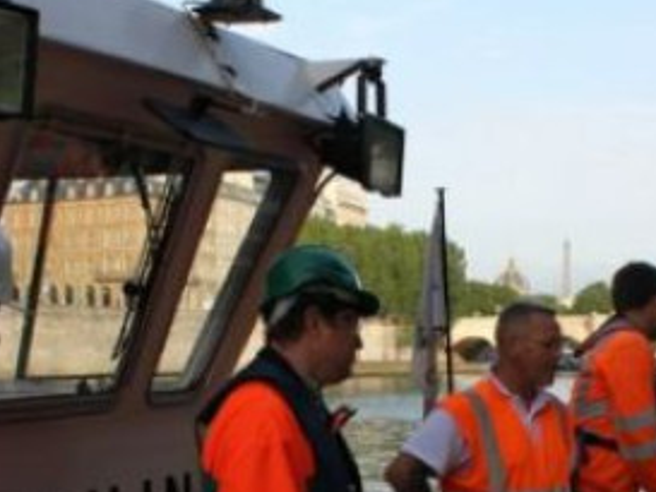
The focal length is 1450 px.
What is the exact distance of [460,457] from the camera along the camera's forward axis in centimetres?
466

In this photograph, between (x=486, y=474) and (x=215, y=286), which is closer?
(x=486, y=474)

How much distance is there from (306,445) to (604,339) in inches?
113

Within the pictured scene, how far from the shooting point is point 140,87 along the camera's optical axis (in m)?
4.61

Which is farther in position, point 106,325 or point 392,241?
point 392,241

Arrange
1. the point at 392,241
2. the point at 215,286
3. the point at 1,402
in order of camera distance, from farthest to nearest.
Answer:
1. the point at 392,241
2. the point at 215,286
3. the point at 1,402

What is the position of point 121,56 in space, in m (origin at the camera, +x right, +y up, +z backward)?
(-0.60, 0.55, -4.36)

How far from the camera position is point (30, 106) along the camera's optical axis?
350 cm

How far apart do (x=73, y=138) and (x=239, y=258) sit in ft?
3.86

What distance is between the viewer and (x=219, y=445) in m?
3.26

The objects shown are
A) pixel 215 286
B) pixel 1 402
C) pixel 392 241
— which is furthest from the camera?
pixel 392 241

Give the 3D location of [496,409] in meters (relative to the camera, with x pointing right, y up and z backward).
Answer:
(0.55, -0.54, -4.72)

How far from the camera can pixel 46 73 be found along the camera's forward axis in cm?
424

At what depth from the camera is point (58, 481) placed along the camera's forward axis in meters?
4.79

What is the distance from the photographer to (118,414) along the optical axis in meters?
5.13

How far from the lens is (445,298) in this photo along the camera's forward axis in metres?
7.46

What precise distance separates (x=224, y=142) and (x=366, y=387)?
175 ft

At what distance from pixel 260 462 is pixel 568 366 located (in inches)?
125

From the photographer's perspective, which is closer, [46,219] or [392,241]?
[46,219]

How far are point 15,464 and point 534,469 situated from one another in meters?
1.65

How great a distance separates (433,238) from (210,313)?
2080 mm

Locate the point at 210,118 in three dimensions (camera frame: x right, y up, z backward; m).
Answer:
(-0.39, 0.42, -4.91)

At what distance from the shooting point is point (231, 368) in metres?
5.81
